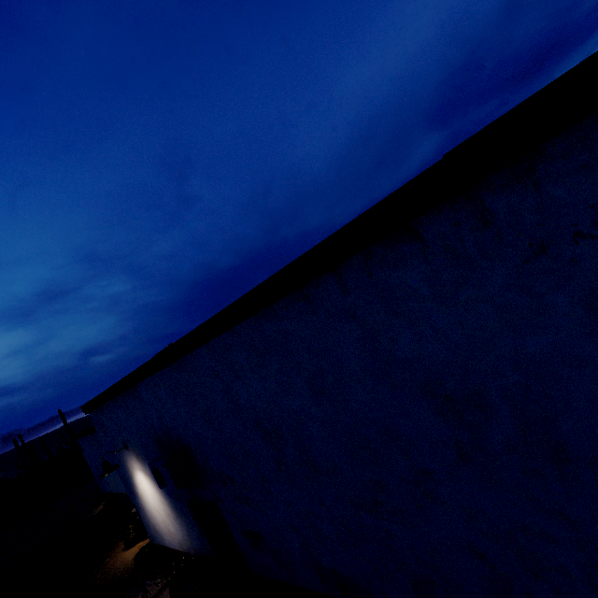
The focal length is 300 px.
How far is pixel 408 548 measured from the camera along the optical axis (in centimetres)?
323

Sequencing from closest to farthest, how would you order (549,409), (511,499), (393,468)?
(549,409) < (511,499) < (393,468)

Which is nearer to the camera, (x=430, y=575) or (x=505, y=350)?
(x=505, y=350)

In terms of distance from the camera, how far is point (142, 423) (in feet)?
21.3

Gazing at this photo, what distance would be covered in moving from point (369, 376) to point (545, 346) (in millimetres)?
1401

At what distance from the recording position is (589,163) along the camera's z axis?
1.73 meters

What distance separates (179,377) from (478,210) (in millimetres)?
4824

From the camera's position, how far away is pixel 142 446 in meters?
6.84

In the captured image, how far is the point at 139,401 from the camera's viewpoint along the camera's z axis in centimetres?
626

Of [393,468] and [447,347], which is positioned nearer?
[447,347]

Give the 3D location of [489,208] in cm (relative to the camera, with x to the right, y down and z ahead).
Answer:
(130, -62, 205)

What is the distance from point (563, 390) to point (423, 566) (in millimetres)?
2530

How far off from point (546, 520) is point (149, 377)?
5829 millimetres

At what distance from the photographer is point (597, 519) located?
217 centimetres

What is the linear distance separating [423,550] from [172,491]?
18.2ft

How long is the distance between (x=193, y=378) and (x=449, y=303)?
3.98m

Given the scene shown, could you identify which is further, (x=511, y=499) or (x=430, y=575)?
(x=430, y=575)

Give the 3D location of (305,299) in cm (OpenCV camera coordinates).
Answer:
(6, 0, 314)

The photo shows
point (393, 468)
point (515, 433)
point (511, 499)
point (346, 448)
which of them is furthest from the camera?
point (346, 448)

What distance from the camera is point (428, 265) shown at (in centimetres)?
237

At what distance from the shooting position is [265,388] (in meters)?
3.87

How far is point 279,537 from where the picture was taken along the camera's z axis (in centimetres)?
461

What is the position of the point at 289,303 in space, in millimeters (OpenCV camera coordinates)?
(-107, 46, 3271)
